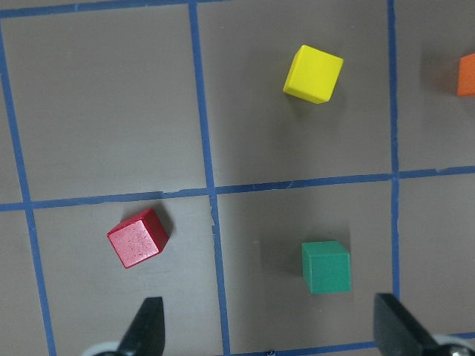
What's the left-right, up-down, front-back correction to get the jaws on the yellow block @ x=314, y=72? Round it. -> right: 6 centimetres, up: 15 centimetres, forward: 21 centimetres
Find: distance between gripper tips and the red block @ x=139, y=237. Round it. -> 25 centimetres
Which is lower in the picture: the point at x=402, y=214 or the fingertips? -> the fingertips
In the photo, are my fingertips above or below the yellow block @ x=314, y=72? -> below
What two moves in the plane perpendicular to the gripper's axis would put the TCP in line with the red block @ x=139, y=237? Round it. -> left: 12 centimetres, down: 3 centimetres
